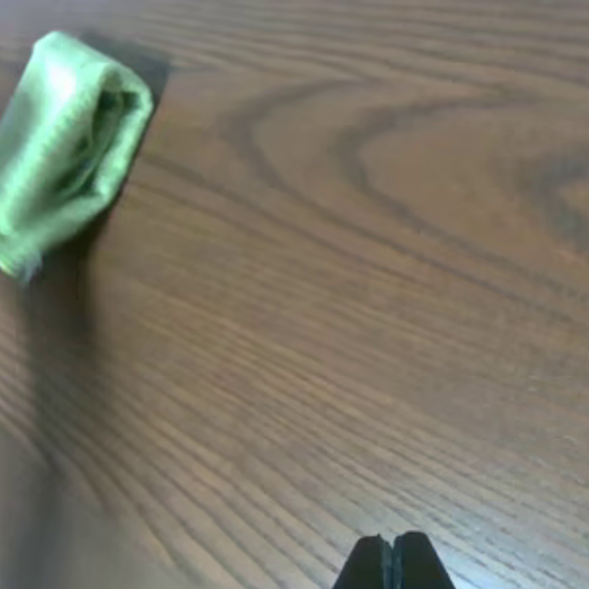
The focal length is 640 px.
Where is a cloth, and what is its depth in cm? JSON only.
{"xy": [73, 120], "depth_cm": 40.9}
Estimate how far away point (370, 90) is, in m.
0.340
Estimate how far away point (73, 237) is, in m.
0.461
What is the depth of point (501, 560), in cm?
26.4
